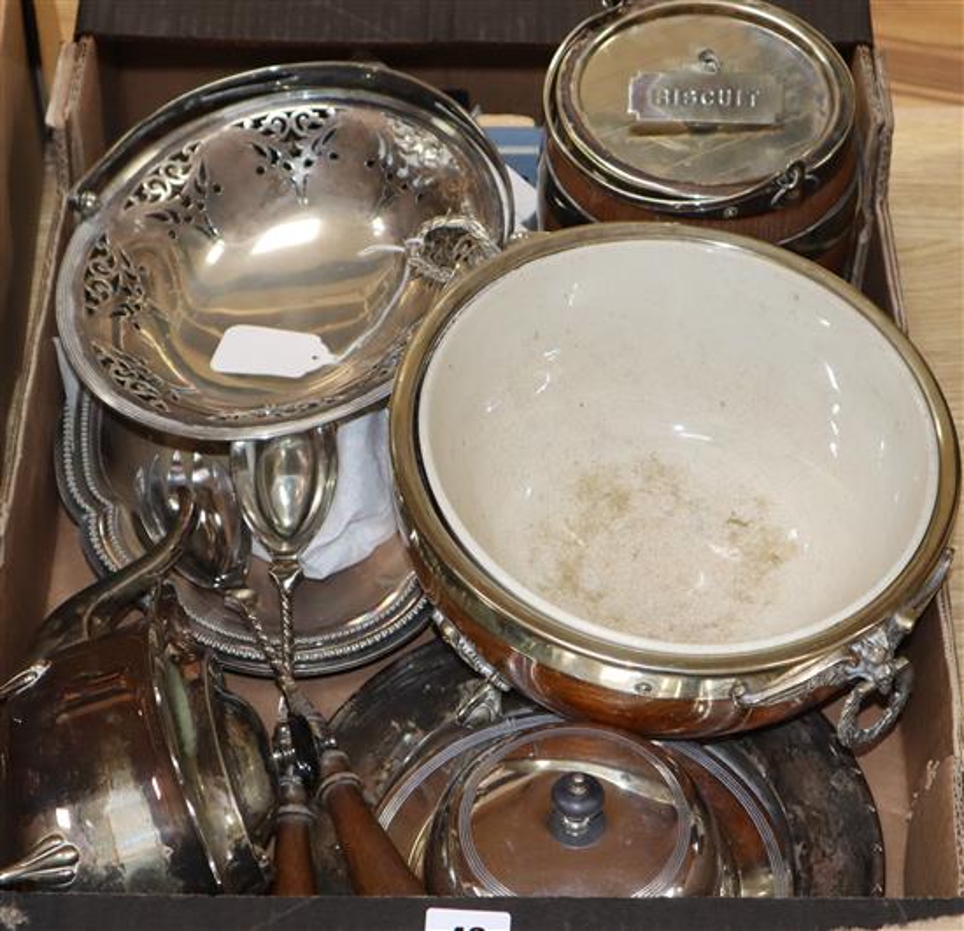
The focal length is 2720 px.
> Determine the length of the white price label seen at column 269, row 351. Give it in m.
Tip to tip, the white price label seen at column 269, row 351 measures about 0.06 meters.
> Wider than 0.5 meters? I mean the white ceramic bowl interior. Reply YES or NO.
NO
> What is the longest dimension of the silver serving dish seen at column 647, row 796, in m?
The span of the silver serving dish seen at column 647, row 796 along its longest direction is 0.24 meters.
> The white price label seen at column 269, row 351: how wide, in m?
The span of the white price label seen at column 269, row 351 from edge to edge is 0.02 meters.
